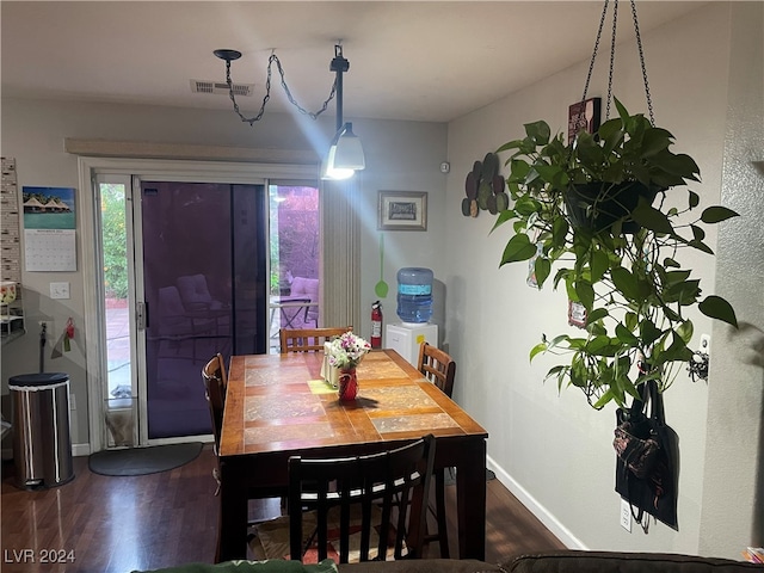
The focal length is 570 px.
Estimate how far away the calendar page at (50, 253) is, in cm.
380.5
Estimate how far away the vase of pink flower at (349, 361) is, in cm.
250.0
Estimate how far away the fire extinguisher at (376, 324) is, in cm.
434.6
